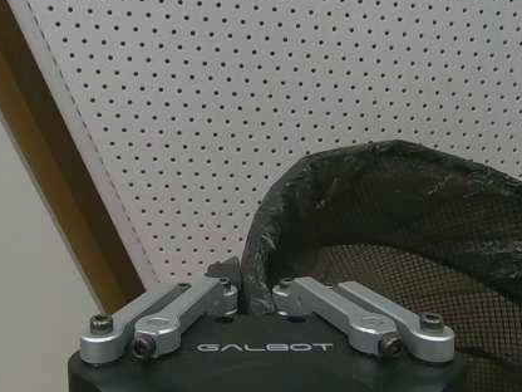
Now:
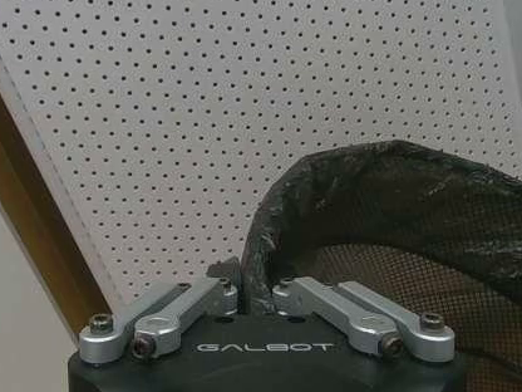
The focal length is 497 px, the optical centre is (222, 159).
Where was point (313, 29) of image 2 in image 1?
[369, 39]
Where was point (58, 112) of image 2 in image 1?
[115, 125]
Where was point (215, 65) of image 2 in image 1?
[270, 77]
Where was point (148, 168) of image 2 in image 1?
[203, 181]
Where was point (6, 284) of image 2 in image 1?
[61, 294]
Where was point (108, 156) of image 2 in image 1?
[163, 168]
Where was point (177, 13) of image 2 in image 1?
[233, 25]
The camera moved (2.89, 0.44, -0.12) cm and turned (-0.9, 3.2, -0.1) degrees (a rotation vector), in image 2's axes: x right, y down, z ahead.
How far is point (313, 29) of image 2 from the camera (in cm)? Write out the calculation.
In image 1: (369, 39)
Lens distortion: small
With the camera's turn undone = (369, 39) rotated by (0.9, -3.2, 0.1) degrees = (340, 33)
Parallax in x = 340 − 313 = 27 px
Pixels from centre = 340 − 222 = 118 px
Depth = (focal length × move right − pixels from centre × move ahead) / parallax = (497 × 2.89 − 118 × (-0.12)) / 27 = (1436.33 − (-14.16)) / 27 = 1450.49 / 27 = 53.7 cm
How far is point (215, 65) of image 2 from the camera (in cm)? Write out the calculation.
In image 1: (270, 77)
Lens distortion: small
With the camera's turn undone = (270, 77) rotated by (0.9, -3.2, 0.1) degrees = (242, 69)
Parallax in x = 242 − 215 = 27 px
Pixels from centre = 242 − 222 = 20 px
Depth = (focal length × move right − pixels from centre × move ahead) / parallax = (497 × 2.89 − 20 × (-0.12)) / 27 = (1436.33 − (-2.4)) / 27 = 1438.73 / 27 = 53.3 cm
